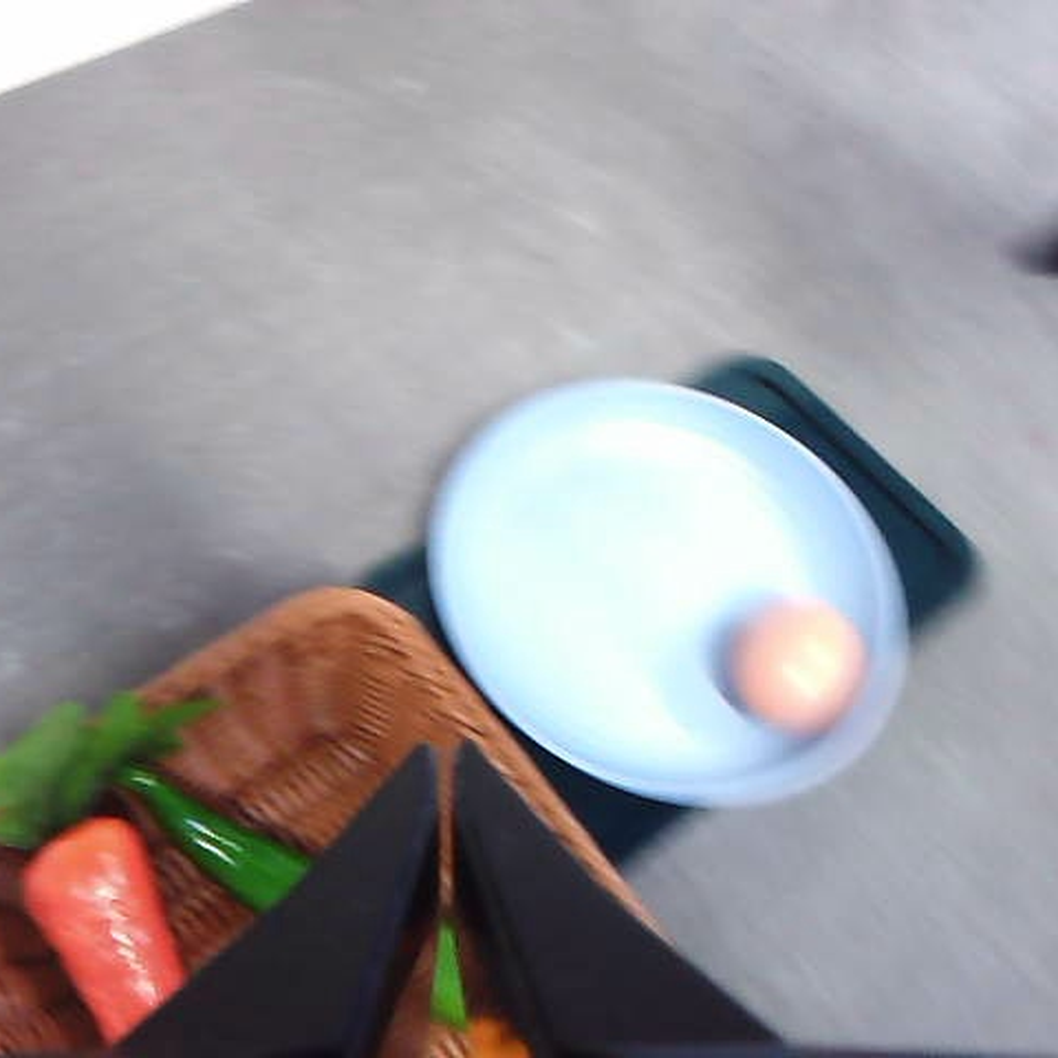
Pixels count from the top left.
Measuring each object's horizontal distance from the right edge of the image, which is closer, the egg at (799, 655) or the green vegetable at (40, 783)?
the egg
If the green vegetable at (40, 783) stays put and the egg at (799, 655) is nudged sideways toward it, is the egg at (799, 655) nudged left or right?
left
